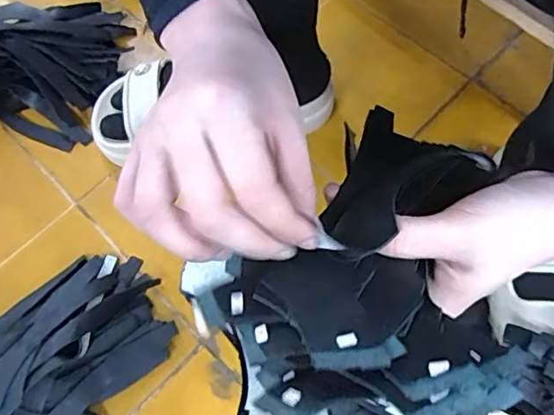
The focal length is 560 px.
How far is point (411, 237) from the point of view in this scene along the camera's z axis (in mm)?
264

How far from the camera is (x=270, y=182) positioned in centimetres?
23.1

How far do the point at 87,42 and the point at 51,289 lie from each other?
28.0cm

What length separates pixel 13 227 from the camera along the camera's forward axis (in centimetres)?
57.8

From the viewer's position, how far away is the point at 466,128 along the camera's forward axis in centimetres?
59.2

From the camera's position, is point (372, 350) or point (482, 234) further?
point (482, 234)

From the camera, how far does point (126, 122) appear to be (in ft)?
1.764

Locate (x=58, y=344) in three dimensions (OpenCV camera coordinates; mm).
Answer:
(-181, 113, 478)

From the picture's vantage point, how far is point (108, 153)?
0.579 m

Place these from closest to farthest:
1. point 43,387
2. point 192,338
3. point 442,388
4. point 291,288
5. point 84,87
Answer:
point 442,388, point 291,288, point 43,387, point 192,338, point 84,87

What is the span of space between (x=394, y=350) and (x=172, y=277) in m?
0.347

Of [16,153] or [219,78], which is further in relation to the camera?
[16,153]

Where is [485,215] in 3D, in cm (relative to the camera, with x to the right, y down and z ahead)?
(9.7, 0.3, 26.2)

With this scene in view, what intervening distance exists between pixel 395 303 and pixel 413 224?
0.124ft

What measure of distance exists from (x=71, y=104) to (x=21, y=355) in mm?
267

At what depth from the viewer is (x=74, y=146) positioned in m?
0.598

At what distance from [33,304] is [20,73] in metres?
0.246

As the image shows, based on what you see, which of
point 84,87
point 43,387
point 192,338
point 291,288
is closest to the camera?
point 291,288

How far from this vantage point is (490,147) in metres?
0.581

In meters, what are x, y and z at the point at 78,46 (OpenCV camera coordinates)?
(-0.223, -0.181, 0.615)

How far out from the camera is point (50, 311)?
1.647 ft

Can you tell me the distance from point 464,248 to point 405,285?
0.107 feet

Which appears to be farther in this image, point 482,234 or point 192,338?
point 192,338
